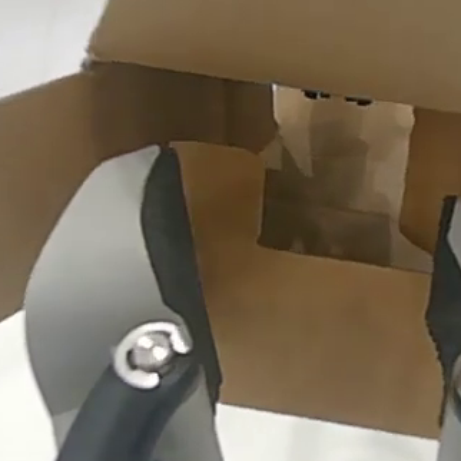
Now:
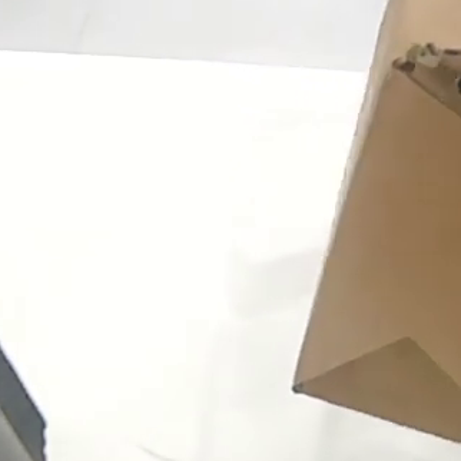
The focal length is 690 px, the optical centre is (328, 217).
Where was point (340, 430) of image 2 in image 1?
[313, 448]
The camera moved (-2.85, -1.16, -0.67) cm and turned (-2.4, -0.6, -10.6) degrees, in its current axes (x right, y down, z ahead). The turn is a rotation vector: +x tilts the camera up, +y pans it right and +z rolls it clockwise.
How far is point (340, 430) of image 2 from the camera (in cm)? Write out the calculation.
Match in image 1: (313, 448)
Lens distortion: small
Corrected for the turn = (313, 448) rotated by (2.4, 0.6, 10.6) degrees = (281, 410)
Parallax in x = 281 - 340 = -59 px
Pixels from centre = 281 - 328 = -47 px
Depth = (focal length * move right - pixels from centre * move ahead) / parallax = (690 * (-2.85) - (-47) * (-0.67)) / (-59) = (-1966.5 - 31.49) / (-59) = -1997.99 / (-59) = 33.9 cm
